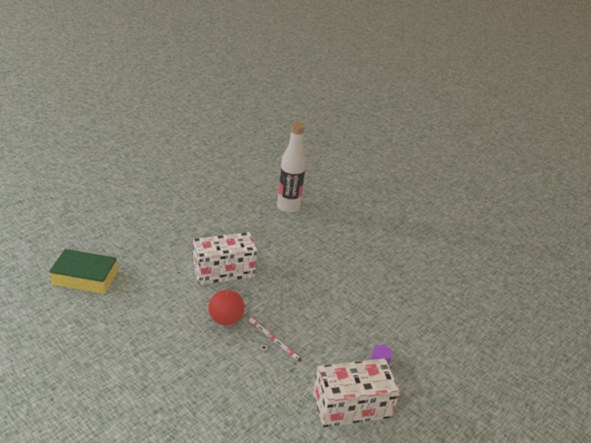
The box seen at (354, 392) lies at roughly 1.04 meters from the camera.
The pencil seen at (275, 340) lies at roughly 1.20 meters from the camera.
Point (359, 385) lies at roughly 1.05 meters from the camera.
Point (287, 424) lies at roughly 1.06 meters from the camera.
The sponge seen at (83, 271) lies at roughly 1.25 meters from the camera.
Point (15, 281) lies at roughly 1.27 meters from the camera.
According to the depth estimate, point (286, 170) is 1.48 meters from the camera.
